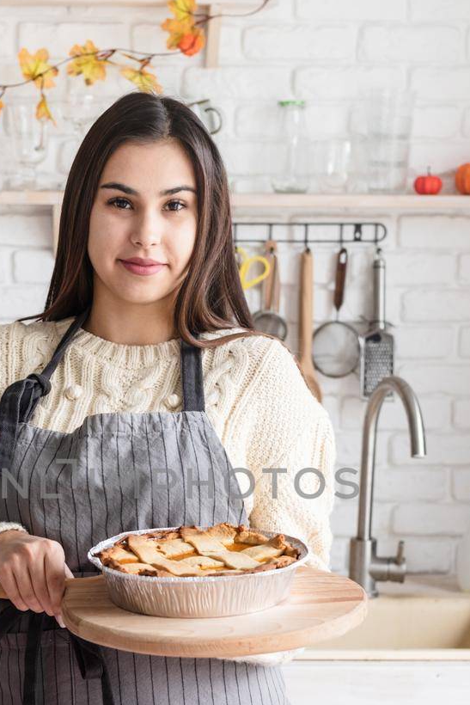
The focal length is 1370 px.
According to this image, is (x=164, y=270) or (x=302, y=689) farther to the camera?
(x=302, y=689)

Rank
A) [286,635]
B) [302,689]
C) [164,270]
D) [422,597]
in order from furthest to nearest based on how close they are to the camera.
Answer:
1. [422,597]
2. [302,689]
3. [164,270]
4. [286,635]

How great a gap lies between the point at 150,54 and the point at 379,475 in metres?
1.05

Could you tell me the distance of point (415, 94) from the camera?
304 centimetres

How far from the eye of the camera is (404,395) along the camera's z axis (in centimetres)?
269

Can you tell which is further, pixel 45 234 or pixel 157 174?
pixel 45 234

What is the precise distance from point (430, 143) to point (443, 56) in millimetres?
183

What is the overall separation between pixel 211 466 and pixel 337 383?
138 centimetres

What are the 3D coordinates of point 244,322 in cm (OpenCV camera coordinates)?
(1, -4, 186)

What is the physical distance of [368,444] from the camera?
9.55 feet

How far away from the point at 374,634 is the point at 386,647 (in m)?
0.04

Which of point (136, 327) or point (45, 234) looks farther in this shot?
point (45, 234)

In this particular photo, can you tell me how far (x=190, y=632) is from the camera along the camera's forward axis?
1309mm

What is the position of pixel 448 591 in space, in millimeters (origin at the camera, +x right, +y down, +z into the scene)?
(457, 511, 2915)

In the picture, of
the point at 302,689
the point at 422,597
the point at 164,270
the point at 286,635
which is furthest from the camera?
the point at 422,597

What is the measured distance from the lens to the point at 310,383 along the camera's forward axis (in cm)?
297

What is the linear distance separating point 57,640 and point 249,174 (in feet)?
5.10

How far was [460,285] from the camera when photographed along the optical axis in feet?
10.1

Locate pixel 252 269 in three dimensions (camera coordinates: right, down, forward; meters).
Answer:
(0.04, -0.18, 3.03)

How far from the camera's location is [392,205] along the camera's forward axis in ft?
9.56

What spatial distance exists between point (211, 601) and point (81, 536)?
404mm

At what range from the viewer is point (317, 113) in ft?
9.95

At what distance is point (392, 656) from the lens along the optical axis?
2.37m
